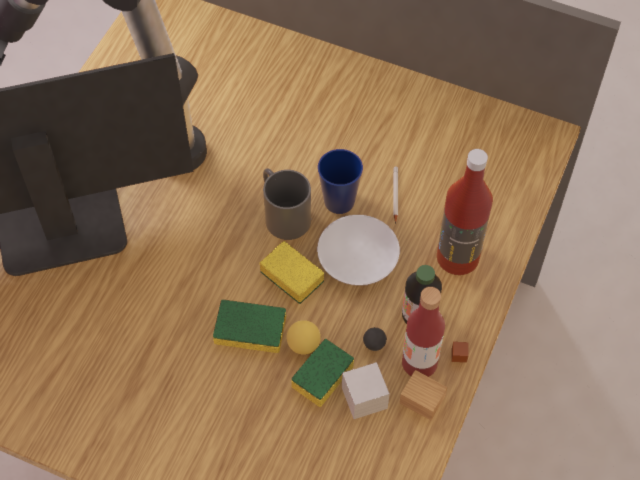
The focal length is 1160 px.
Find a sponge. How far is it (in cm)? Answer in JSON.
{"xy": [249, 326], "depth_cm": 194.7}
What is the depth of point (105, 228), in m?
2.071
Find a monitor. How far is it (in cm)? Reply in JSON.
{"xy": [84, 158], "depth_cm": 193.5}
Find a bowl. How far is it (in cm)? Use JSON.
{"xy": [358, 249], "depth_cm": 205.6}
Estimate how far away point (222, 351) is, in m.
1.955
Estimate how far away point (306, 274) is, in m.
1.996
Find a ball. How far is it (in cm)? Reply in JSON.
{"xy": [303, 337], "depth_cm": 190.9}
